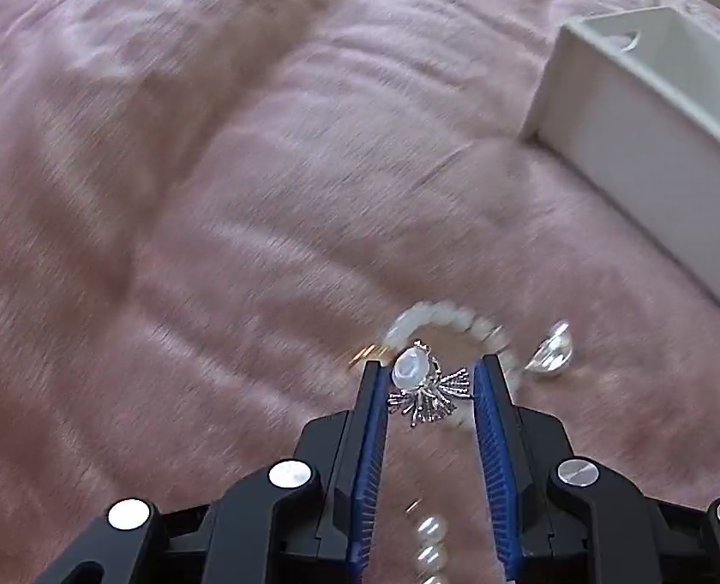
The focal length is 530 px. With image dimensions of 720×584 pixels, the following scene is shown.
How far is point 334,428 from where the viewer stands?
0.10 metres

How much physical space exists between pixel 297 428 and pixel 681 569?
16.3 cm

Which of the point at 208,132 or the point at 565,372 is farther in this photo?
the point at 208,132

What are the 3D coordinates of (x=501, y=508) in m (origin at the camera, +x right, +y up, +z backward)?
(0.023, -0.037, -0.082)

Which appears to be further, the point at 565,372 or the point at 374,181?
the point at 374,181

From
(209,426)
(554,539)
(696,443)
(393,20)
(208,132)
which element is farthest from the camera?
(393,20)

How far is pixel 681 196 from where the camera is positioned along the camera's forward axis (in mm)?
279

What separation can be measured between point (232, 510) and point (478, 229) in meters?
0.23

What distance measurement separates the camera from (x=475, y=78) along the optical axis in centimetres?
36.5

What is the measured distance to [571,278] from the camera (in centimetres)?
28.0

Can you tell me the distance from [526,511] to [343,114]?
0.27 metres

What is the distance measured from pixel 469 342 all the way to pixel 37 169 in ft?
0.78

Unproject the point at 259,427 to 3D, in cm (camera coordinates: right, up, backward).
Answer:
(-4.1, -5.5, -20.5)

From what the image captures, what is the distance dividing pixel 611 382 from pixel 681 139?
0.15 metres

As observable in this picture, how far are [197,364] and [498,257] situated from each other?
0.539 feet

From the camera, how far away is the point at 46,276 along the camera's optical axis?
0.21 m

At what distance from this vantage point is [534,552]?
6.8cm

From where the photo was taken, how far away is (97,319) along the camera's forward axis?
0.724 feet

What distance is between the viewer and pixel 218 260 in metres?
0.24

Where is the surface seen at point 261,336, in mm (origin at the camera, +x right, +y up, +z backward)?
(-43, -20, -226)

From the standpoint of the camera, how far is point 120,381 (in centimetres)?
20.7

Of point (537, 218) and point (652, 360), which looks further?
point (537, 218)

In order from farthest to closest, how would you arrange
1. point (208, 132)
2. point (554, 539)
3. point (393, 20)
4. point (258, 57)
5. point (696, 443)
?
1. point (393, 20)
2. point (258, 57)
3. point (208, 132)
4. point (696, 443)
5. point (554, 539)
